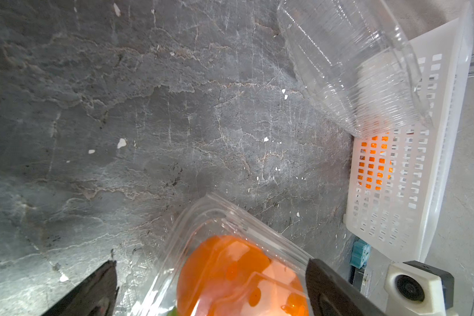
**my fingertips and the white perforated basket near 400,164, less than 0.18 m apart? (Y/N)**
N.

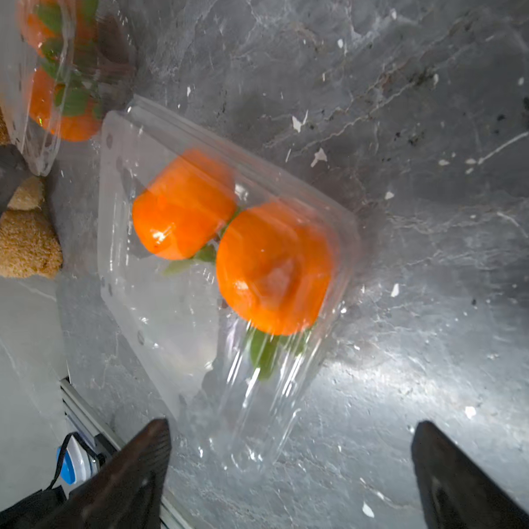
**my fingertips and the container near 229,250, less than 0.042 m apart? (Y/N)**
N.

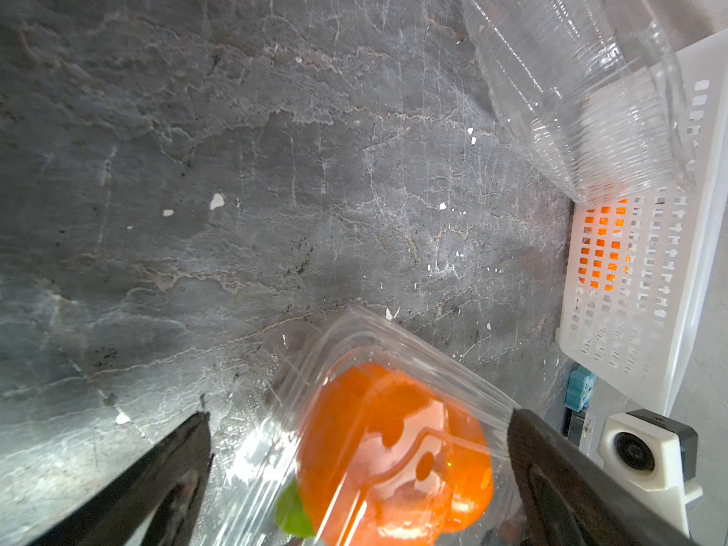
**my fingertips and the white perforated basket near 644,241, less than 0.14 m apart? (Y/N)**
N.

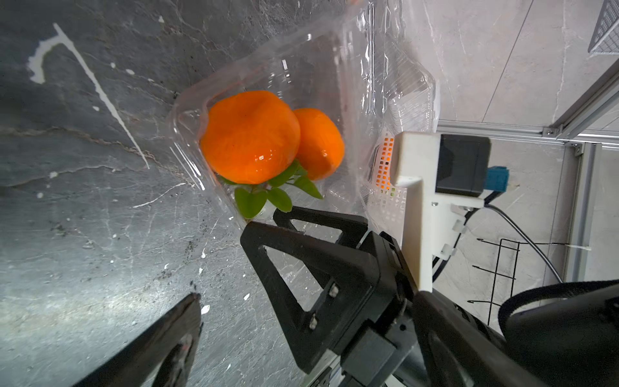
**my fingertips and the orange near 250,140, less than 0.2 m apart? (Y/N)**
Y.

